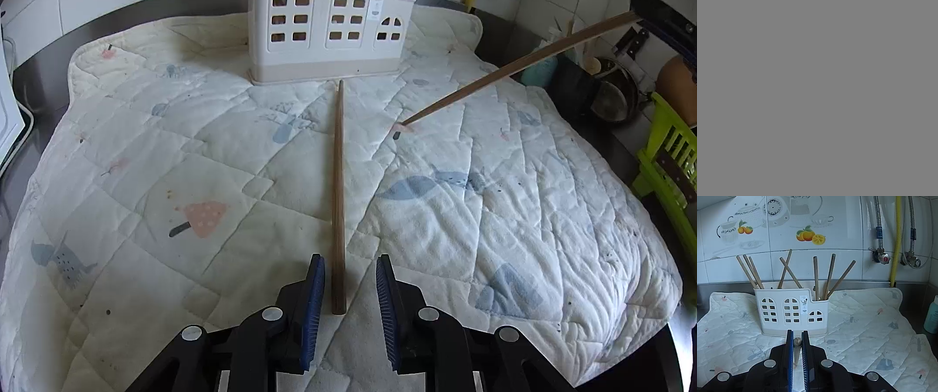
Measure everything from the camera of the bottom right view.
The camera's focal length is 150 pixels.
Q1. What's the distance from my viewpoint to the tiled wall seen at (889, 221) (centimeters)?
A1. 45.0

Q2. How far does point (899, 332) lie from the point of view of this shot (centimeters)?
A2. 40.0

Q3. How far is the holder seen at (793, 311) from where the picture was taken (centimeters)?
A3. 37.9

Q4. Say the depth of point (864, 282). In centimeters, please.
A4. 51.7

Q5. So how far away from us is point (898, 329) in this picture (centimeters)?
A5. 41.9

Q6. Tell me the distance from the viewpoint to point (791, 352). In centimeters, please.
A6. 9.0

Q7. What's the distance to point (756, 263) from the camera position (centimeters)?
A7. 52.3

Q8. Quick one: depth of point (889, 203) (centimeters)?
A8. 42.5

